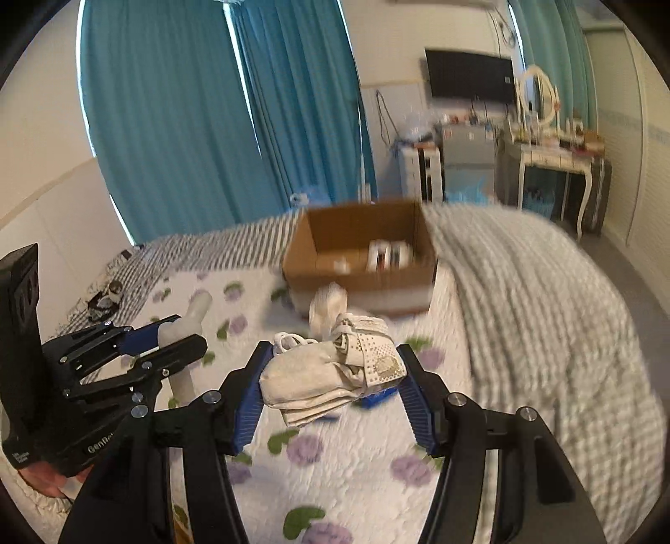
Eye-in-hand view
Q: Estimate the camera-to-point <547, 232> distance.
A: Approximately 0.45 meters.
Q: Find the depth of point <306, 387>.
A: Approximately 0.09 meters.
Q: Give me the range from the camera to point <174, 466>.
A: Approximately 0.21 meters.
